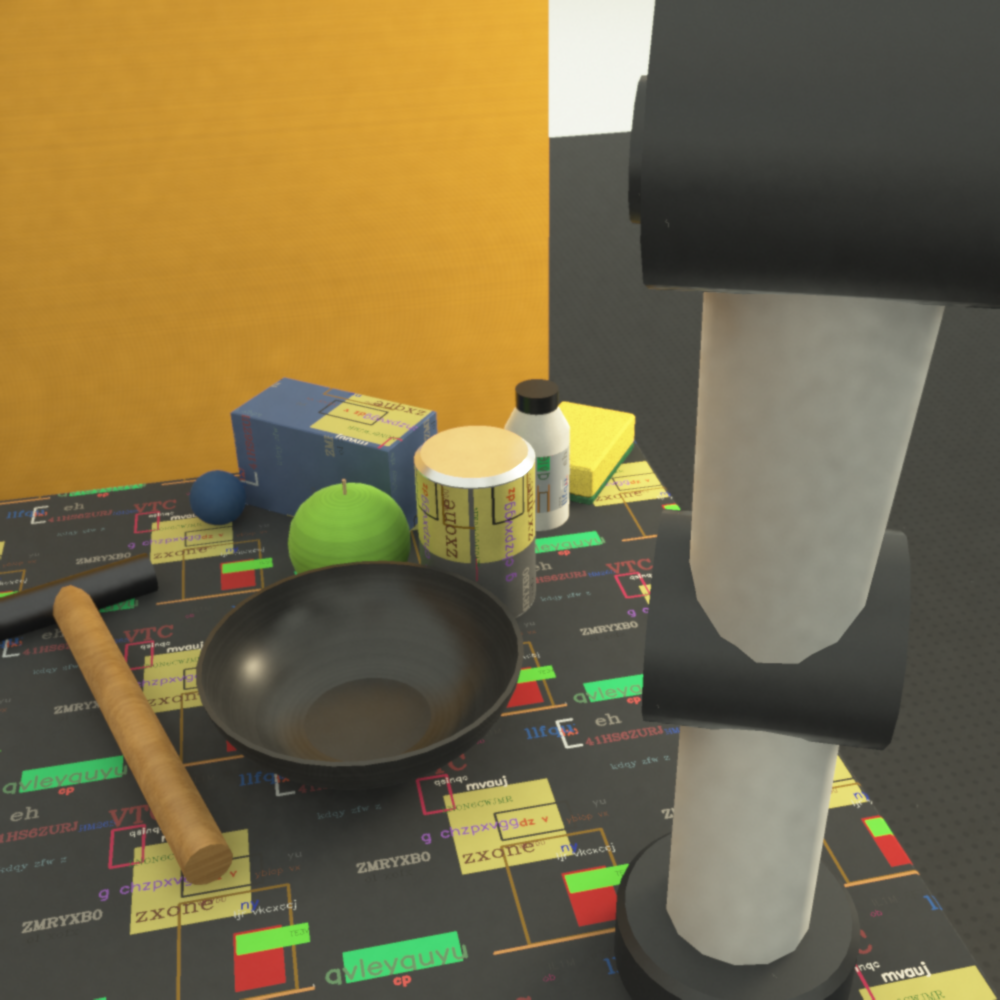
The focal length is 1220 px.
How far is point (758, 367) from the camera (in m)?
0.314
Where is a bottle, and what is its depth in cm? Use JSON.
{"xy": [548, 447], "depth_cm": 83.6}
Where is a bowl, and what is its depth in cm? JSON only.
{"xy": [360, 673], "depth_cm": 73.0}
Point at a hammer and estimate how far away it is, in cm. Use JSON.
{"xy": [125, 701], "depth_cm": 68.0}
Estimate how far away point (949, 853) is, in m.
1.797
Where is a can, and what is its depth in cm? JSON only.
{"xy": [480, 510], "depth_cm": 72.3}
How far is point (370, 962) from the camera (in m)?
0.559
